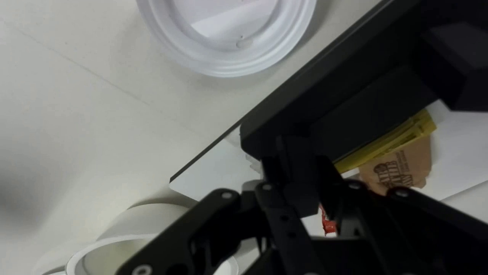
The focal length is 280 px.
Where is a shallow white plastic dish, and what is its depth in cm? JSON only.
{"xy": [226, 37], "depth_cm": 17.0}
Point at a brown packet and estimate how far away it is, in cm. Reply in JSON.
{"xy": [400, 168], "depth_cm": 20.7}
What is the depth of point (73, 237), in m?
0.31
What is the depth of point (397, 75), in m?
0.14
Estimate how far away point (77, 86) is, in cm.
18.9
